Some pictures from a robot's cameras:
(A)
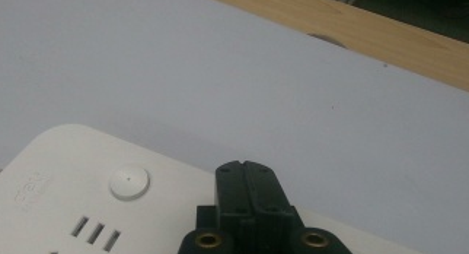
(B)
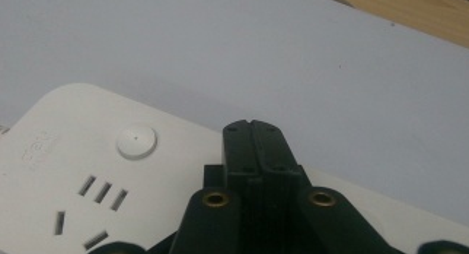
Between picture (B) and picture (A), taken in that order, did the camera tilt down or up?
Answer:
up
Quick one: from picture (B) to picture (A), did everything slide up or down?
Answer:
down
